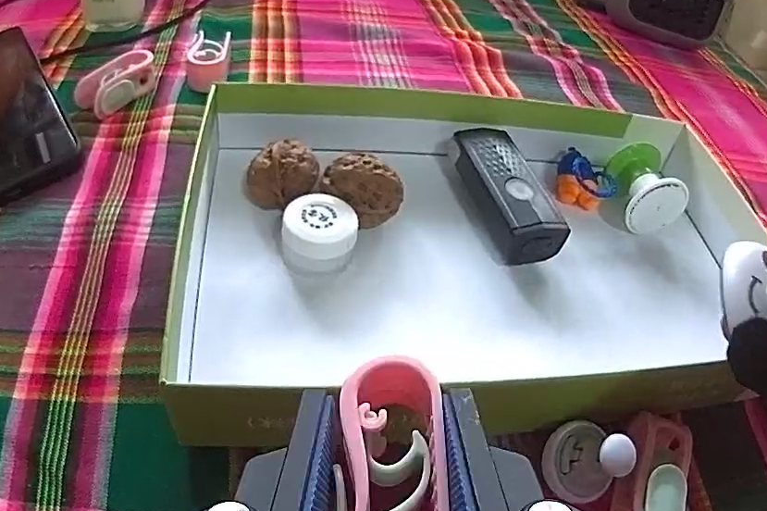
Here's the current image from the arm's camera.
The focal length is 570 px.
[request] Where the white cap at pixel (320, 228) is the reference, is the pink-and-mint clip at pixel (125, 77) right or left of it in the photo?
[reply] left
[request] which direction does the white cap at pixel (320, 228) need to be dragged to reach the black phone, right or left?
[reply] left
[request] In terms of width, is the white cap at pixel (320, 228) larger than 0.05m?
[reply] no
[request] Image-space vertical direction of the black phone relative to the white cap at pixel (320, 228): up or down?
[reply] up
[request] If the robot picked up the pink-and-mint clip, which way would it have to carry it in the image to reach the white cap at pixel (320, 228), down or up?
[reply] down
